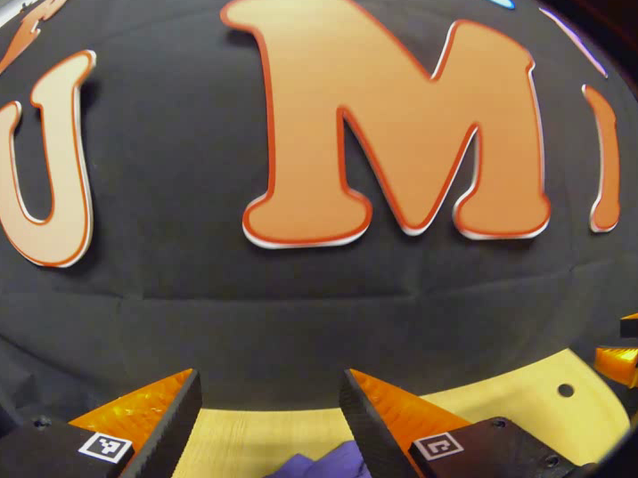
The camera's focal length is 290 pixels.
Along the camera's viewing axis, the point at (309, 376) is 41 centimeters out.
The image puts the point at (175, 449) at a depth of 7 centimeters.
Relative to the camera, the point at (384, 435) sits at a depth of 8 centimeters.
The image puts the point at (338, 145) at a depth of 27 centimeters.
In this image, the depth of the point at (378, 243) is roughly 33 centimeters.
Measured point to point, the point at (378, 243) and the point at (318, 290) are 10 centimeters apart.
distance from the point at (384, 435) to the point at (175, 449) is roughly 8 centimeters
The distance separating the point at (338, 145) and the point at (309, 376) is roughly 38 centimeters.
